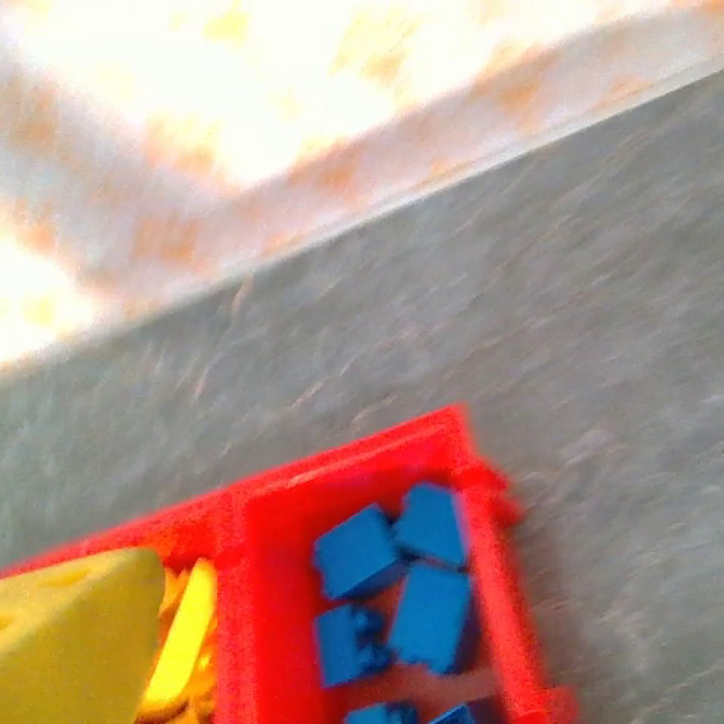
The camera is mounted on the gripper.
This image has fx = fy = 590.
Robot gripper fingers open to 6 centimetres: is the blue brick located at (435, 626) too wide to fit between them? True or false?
False
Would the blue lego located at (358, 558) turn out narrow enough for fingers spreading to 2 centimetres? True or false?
False
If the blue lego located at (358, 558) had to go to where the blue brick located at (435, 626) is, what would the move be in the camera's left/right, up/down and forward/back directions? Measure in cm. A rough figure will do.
Right by 4 centimetres, down by 2 centimetres, back by 3 centimetres
